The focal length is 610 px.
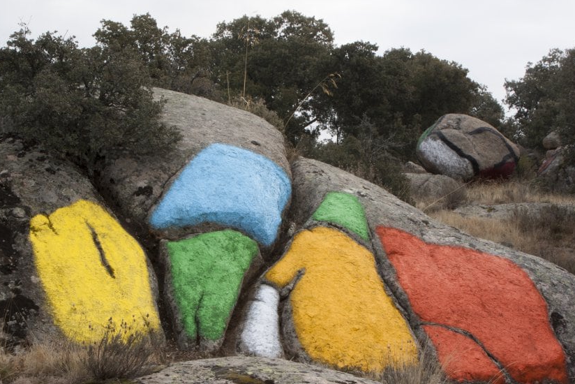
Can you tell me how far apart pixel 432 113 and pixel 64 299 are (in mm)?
23320

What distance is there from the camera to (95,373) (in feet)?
14.4

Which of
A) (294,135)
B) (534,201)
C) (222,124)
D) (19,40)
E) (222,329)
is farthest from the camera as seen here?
(294,135)

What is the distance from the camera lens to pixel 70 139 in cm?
821

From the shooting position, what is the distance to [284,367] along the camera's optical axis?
15.5 feet

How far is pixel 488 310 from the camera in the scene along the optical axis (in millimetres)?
8478

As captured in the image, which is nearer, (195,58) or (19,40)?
(19,40)

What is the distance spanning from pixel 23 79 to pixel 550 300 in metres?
8.39

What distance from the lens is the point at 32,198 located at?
24.9 feet

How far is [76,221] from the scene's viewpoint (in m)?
7.61

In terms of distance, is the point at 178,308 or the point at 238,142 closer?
the point at 178,308

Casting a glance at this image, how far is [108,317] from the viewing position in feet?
21.6

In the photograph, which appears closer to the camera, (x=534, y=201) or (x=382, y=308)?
(x=382, y=308)

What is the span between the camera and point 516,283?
8954 millimetres

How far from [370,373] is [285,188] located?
393 centimetres

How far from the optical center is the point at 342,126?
86.7 ft

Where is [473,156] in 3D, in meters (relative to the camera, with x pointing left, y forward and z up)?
(-6.33, 20.88, 1.22)

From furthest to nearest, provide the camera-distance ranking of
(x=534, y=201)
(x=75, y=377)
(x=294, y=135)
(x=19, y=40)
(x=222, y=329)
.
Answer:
(x=294, y=135), (x=534, y=201), (x=19, y=40), (x=222, y=329), (x=75, y=377)

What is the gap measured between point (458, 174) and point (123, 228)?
14902 millimetres

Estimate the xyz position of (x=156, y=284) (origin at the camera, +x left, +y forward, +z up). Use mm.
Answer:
(1649, 7569, -1165)

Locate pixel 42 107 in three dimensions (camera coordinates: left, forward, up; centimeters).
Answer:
(336, 821, 116)

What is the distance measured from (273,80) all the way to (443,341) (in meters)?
22.3

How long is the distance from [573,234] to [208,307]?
32.9 ft
